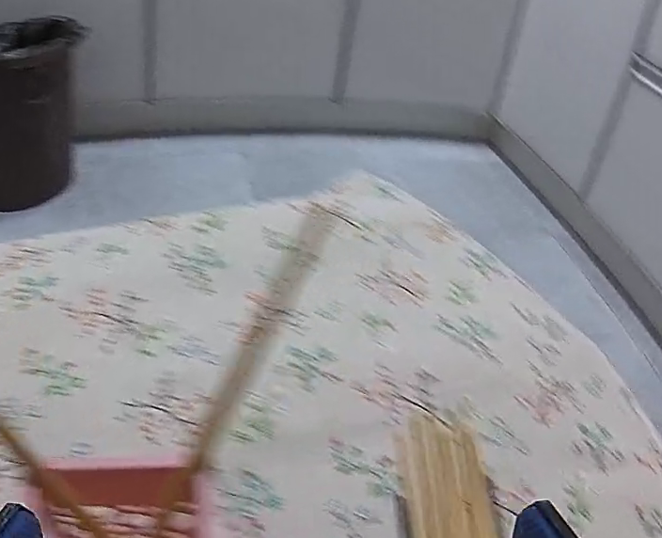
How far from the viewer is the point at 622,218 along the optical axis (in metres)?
1.001

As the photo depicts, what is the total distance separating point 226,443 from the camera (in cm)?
33.0

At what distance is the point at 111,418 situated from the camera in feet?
1.083

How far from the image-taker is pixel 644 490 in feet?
1.149

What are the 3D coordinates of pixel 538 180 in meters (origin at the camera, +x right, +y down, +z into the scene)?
(0.470, -0.210, 1.251)

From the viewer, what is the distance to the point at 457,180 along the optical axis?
1.261 metres

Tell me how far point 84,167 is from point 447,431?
0.956 meters

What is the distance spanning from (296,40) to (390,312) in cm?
88.4

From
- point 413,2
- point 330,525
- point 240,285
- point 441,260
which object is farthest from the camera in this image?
point 413,2

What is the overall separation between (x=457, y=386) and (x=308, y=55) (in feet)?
3.154

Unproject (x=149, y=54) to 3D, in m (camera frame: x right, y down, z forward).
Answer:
(-0.354, -0.446, 1.082)

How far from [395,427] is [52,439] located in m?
0.219

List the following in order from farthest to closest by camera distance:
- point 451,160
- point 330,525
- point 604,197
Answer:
point 451,160
point 604,197
point 330,525

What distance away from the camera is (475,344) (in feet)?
1.404

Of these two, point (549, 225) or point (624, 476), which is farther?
point (549, 225)

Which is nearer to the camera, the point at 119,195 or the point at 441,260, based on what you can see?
the point at 441,260

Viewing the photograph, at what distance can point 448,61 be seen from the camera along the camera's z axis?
1.270 meters

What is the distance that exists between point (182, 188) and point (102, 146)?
24.8 cm

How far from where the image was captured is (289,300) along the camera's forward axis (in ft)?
1.407

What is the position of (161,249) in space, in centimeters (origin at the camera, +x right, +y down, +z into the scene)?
(-13.4, -1.7, 44.9)

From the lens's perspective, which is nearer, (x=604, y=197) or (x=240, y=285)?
(x=240, y=285)

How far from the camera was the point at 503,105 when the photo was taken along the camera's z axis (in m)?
1.348

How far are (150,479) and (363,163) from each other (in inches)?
42.65
